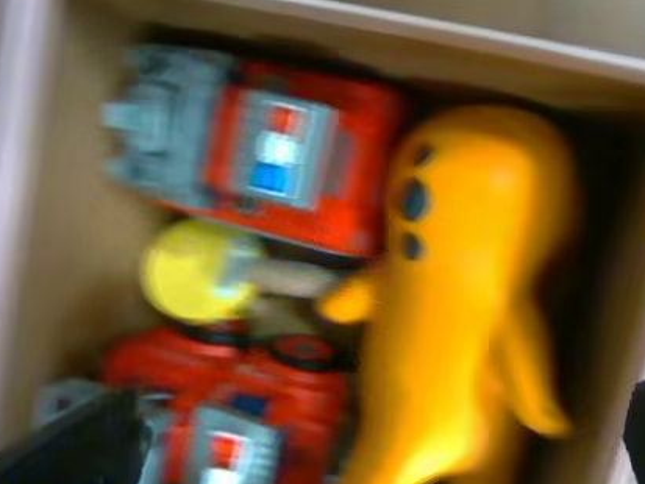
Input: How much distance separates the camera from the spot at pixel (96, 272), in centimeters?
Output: It's roughly 21.0 cm from the lens.
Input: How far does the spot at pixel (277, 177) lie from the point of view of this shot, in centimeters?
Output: 16.4 cm from the camera.
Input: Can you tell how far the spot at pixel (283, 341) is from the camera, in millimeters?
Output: The camera is 225 mm from the spot at pixel (283, 341).
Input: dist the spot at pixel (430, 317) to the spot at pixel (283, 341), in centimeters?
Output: Best guess: 8.7 cm.
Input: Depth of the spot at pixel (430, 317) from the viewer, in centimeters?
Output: I'd say 15.7 cm.
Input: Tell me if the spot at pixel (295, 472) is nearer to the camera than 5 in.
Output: no
